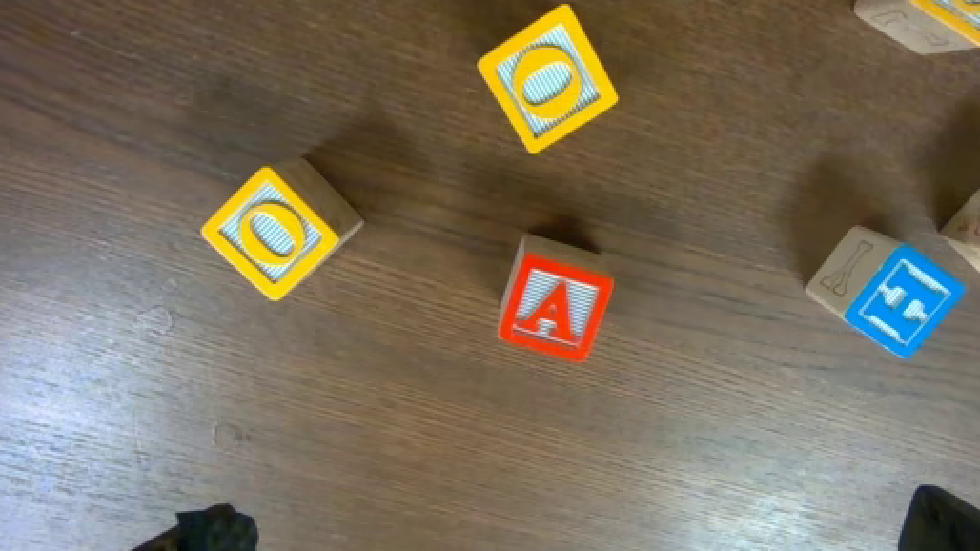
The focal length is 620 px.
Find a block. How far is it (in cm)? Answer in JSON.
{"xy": [544, 71], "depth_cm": 17.3}
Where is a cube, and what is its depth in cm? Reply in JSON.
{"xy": [877, 285], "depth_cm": 19.8}
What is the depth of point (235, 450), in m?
0.24
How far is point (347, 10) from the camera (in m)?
0.19
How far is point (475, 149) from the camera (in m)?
0.21
